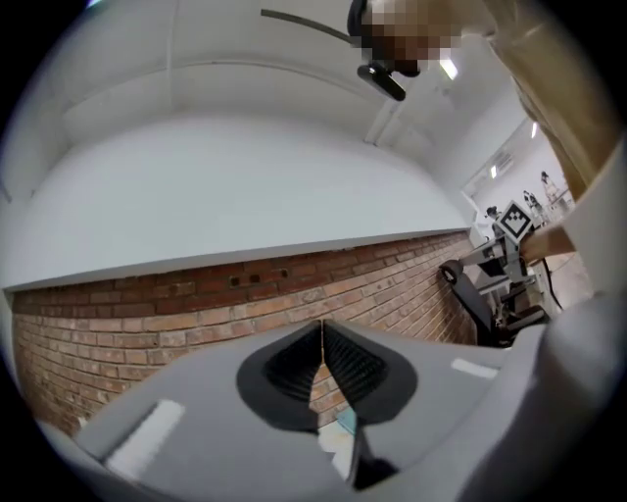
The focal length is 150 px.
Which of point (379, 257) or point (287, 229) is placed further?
point (379, 257)

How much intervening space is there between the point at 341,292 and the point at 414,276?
570 mm

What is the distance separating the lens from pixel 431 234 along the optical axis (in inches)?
42.31

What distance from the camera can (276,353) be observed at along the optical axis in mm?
65

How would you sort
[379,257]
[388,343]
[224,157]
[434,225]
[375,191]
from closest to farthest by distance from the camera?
[388,343] < [224,157] < [379,257] < [375,191] < [434,225]

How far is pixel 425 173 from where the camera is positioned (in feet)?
6.573

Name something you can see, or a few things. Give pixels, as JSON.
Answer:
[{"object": "brick wall", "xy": [148, 314]}]

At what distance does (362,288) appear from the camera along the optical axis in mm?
668

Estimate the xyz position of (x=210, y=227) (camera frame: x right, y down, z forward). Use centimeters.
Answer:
(-34.6, -7.2, 42.6)

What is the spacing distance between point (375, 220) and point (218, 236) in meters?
0.711

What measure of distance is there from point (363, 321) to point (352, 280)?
0.189 meters

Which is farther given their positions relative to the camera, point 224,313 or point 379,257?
point 379,257

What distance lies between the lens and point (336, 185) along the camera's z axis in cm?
76.8

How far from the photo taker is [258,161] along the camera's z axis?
661mm

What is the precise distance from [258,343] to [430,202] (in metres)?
1.825

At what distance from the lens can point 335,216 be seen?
64.0cm

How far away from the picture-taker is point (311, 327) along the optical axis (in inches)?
3.89

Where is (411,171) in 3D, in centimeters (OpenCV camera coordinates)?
(130.4, -105.6, 161.9)
